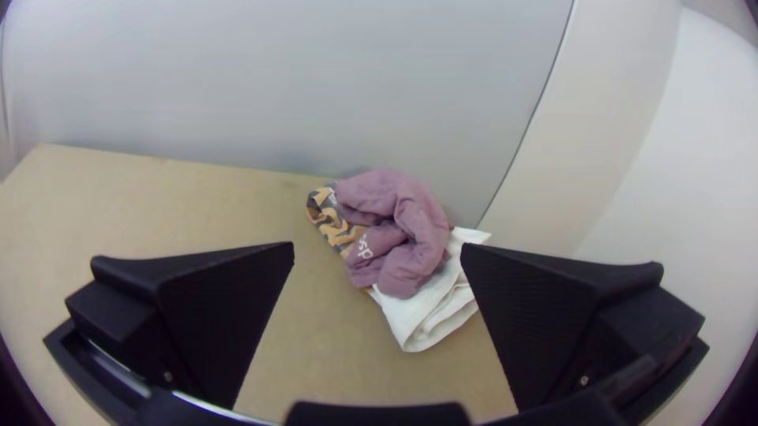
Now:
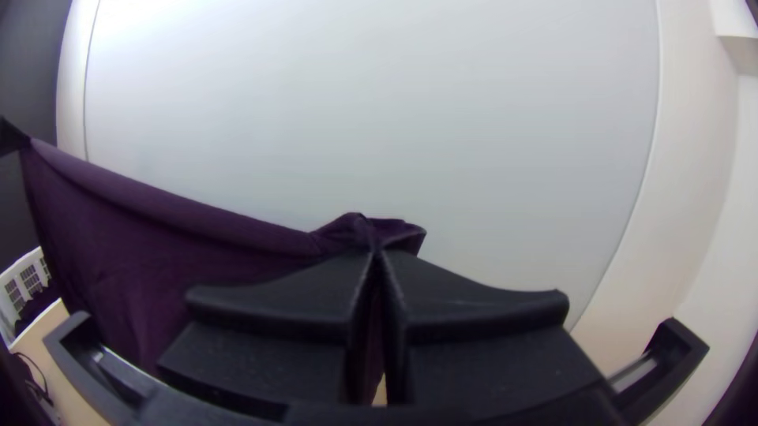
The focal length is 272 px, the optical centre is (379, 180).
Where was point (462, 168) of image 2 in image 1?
out of view
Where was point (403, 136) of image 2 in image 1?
out of view
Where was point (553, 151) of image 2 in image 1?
out of view
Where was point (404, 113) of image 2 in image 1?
out of view
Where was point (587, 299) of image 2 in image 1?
[515, 149]
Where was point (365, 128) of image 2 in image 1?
out of view
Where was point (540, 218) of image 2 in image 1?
[452, 30]
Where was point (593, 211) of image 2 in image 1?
[512, 40]
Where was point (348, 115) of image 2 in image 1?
out of view
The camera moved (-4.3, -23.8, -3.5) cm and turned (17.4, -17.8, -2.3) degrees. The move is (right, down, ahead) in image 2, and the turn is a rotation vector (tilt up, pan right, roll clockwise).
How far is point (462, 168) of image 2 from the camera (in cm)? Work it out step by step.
Same point in image 1: out of view, so can't triangulate
Depth ≈ 50.6 cm
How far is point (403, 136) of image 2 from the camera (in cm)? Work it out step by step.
Same point in image 1: out of view, so can't triangulate
Depth ≈ 49.6 cm
